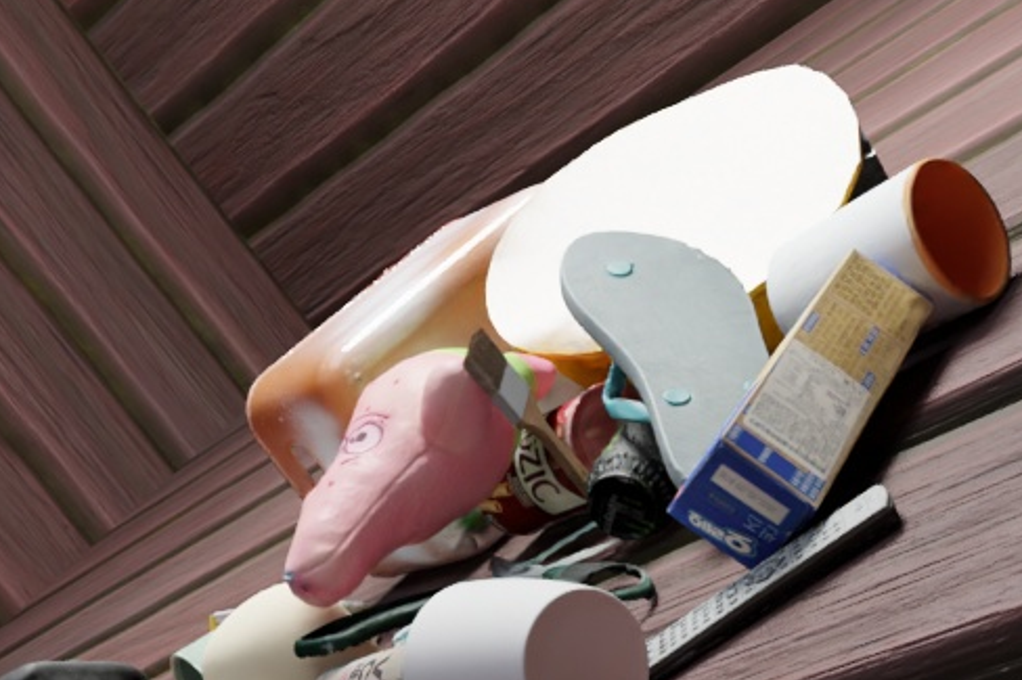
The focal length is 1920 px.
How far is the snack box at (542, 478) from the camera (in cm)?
118.8
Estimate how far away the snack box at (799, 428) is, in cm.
93.4
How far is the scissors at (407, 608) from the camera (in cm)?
103.2
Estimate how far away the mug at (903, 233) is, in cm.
104.0
